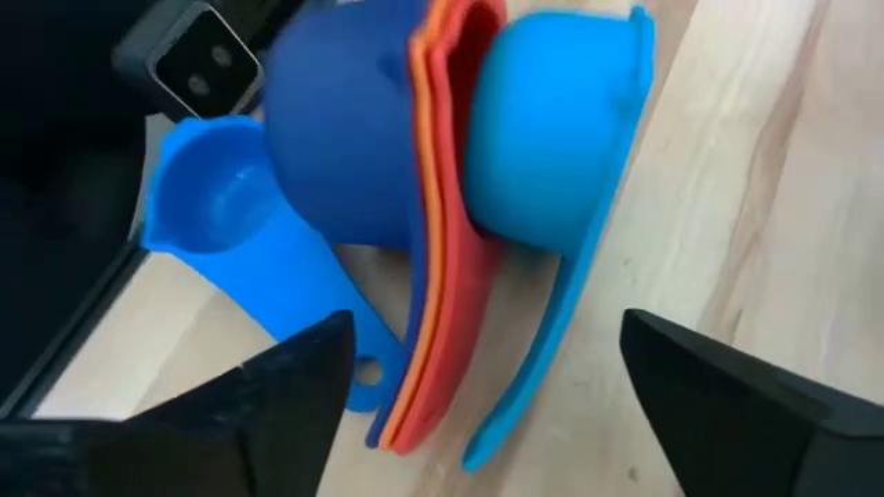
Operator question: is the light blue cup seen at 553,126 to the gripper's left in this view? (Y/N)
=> N.
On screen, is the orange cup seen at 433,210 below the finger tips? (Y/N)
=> N.
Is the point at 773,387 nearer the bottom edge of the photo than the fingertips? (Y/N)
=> Y.
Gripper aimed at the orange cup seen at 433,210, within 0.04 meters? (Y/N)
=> Y.
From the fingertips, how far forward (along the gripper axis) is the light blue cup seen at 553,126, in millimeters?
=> 19 millimeters.
